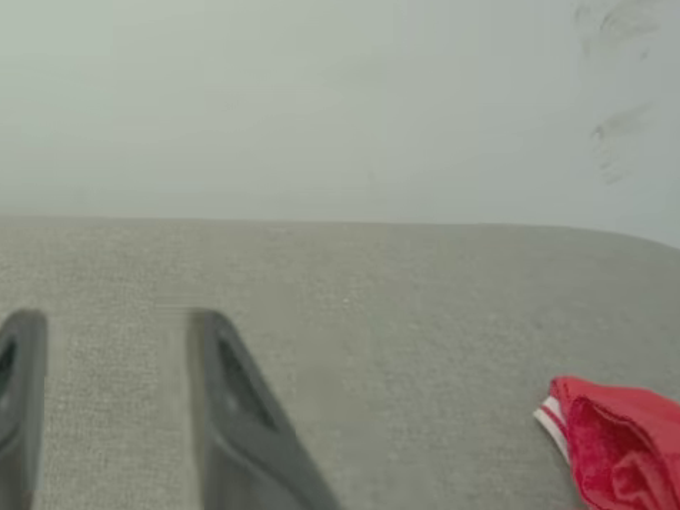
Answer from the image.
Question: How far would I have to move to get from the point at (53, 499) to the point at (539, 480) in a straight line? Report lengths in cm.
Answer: 20.0 cm

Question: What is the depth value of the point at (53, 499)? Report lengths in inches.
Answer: 10.2 in

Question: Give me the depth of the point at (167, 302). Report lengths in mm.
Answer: 395 mm

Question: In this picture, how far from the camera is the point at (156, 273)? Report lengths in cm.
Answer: 42.5 cm

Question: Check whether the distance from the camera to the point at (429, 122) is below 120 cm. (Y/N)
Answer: Y

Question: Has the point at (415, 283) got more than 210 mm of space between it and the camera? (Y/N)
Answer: Y

